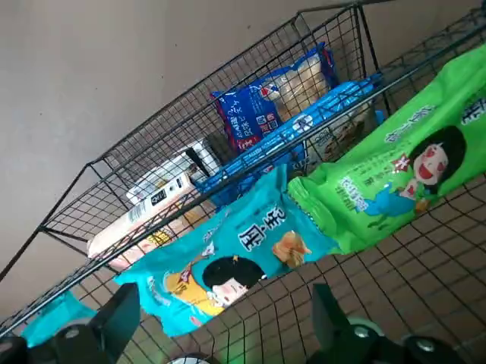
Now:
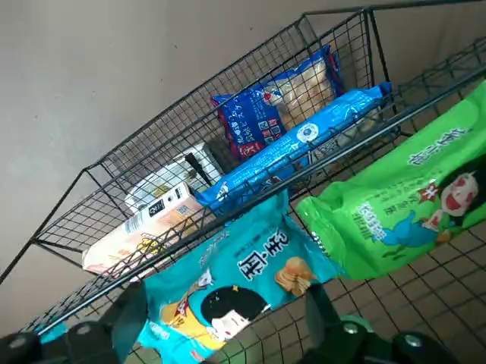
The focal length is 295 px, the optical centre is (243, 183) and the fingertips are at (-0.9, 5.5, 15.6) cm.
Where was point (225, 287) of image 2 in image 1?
[226, 257]
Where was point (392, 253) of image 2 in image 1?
[376, 223]
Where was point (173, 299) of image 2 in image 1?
[176, 270]
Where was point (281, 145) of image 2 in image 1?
[277, 135]
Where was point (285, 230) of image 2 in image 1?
[282, 206]
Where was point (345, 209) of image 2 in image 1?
[329, 184]
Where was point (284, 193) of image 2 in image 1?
[283, 173]
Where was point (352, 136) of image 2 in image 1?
[344, 125]
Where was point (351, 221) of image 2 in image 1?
[335, 194]
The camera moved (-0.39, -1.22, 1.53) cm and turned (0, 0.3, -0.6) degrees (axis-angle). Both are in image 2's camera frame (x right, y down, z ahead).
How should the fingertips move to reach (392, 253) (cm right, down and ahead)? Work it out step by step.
In image 1: (376, 223)
Lens distortion: small
Without the rotation = (376, 223) rotated by (0, -0.3, 0.6) degrees = (374, 224)
Shift in y = 224 - 253 = -29 px
Pixels from centre = 224 - 183 = 41 px
Depth = (focal length * move down - pixels from centre * move ahead) / shift = (295 * (-1.22) - 41 * 1.53) / (-29) = (-359.9 - 62.73) / (-29) = -422.63 / (-29) = 14.6 cm
Right of the camera = (x - centre x) * depth / focal length = (392 - 243) * 14.6 / 295 = 7.4 cm
Down from the camera = (y - centre y) * depth / focal length = (253 - 183) * 14.6 / 295 = 3.5 cm
From the fingertips = (right, down, depth) - fingertips = (7.4, 3.5, 14.6) - (-0.9, 5.5, 15.6) = (8.3, -2.0, -1.0) cm
Would closing now pinch that exact spot? no
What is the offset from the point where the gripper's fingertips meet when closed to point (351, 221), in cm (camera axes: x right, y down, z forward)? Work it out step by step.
In image 1: (335, 194)
Lens distortion: small
Without the rotation = (335, 194) rotated by (0, -0.3, 0.6) degrees = (333, 195)
Shift in y = 195 - 221 = -26 px
Pixels from centre = 195 - 183 = 12 px
Depth = (focal length * move down - pixels from centre * move ahead) / shift = (295 * (-1.22) - 12 * 1.53) / (-26) = (-359.9 - 18.36) / (-26) = -378.26 / (-26) = 14.5 cm
Right of the camera = (x - centre x) * depth / focal length = (351 - 243) * 14.5 / 295 = 5.3 cm
Down from the camera = (y - centre y) * depth / focal length = (221 - 183) * 14.5 / 295 = 1.9 cm
From the fingertips = (right, down, depth) - fingertips = (5.3, 1.9, 14.5) - (-0.9, 5.5, 15.6) = (6.2, -3.6, -1.1) cm
Would closing now pinch that exact spot? no
